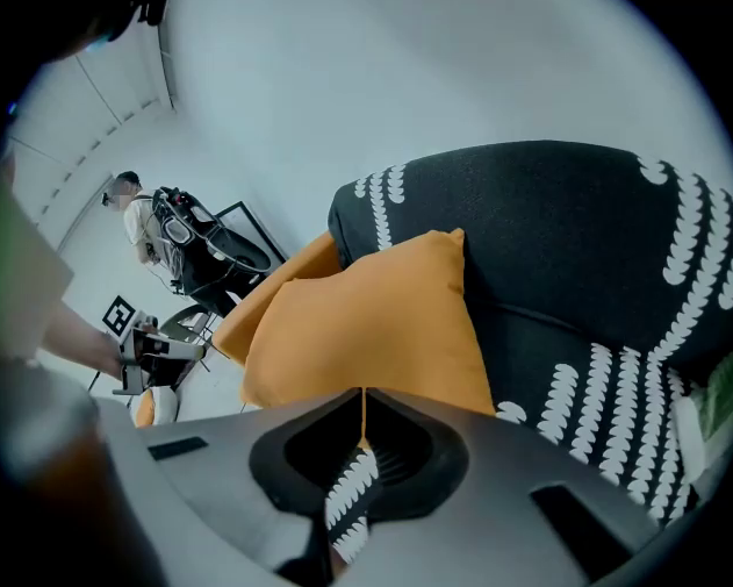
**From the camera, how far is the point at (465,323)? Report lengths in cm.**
18.4 cm

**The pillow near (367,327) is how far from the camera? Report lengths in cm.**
20.4 cm

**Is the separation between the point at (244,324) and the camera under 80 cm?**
yep

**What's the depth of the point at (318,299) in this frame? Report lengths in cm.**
29.5 cm

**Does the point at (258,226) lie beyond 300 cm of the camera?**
nope

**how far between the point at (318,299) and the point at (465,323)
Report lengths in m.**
0.225 m

